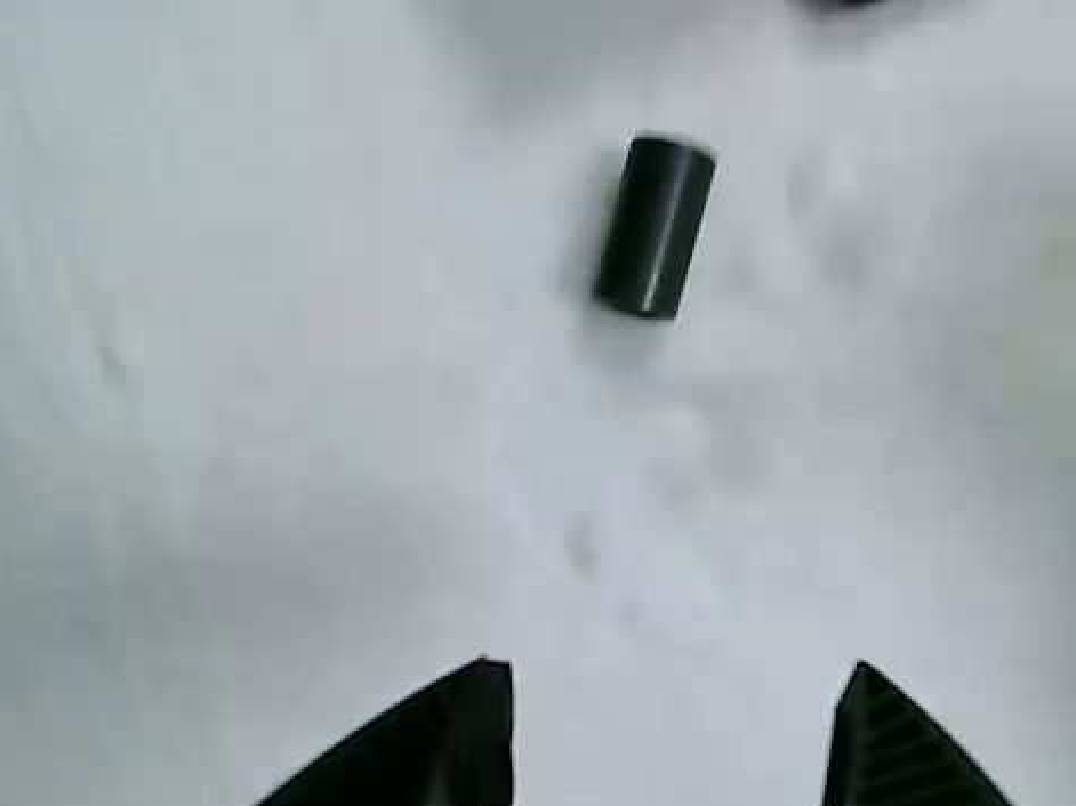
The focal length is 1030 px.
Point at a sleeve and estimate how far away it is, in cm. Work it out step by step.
Pixel: (649, 227)
Endpoints: (631, 316), (677, 139)
Span in the image = sqrt((677 - 631)**2 + (316 - 139)**2) = 183 px
Real span ~ 3.7 cm
Depth = focal length * real span / span in the image = 1030 * 3.7 / 183 = 20.8 cm
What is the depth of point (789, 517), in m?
0.227
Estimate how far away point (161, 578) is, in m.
0.244
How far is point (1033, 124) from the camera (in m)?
0.222
